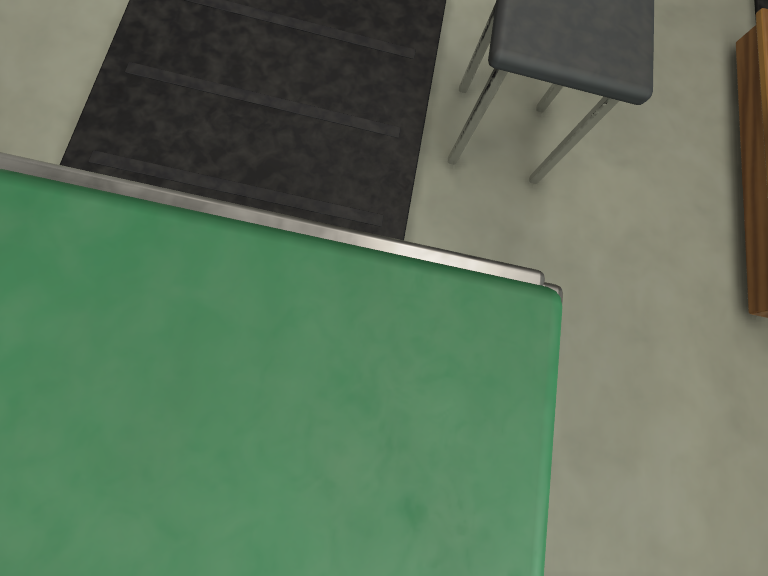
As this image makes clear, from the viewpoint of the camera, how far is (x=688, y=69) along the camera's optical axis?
5.468ft

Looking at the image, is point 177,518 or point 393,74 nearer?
point 177,518

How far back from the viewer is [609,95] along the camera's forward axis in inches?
38.75

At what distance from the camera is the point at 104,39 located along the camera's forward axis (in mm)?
1366

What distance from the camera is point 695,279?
1.444 meters

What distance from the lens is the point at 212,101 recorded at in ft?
4.394

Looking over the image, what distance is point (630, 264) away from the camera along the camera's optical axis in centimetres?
142.5

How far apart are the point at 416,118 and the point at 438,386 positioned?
47.81 inches

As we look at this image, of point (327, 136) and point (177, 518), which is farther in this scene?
point (327, 136)

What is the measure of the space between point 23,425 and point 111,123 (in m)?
1.220

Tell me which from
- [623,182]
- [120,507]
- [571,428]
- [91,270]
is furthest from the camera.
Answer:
[623,182]

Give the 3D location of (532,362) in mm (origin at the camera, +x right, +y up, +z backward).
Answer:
(139, -70, -409)

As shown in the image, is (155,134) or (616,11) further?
(155,134)

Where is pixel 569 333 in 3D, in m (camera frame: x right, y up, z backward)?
(0.566, -0.139, -1.337)

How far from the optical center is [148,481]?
0.343 metres

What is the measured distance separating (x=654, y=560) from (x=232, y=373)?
138.7cm

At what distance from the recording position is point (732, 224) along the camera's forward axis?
1.519 m

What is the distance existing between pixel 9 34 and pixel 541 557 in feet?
6.152

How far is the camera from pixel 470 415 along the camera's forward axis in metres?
0.390

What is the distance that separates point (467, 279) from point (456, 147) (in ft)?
3.314

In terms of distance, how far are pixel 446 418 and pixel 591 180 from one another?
1362 mm

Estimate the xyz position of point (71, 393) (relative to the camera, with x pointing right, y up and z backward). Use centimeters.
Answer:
(-25.0, -8.4, -35.1)

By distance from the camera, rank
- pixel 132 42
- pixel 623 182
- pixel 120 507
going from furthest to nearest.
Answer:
pixel 623 182 → pixel 132 42 → pixel 120 507
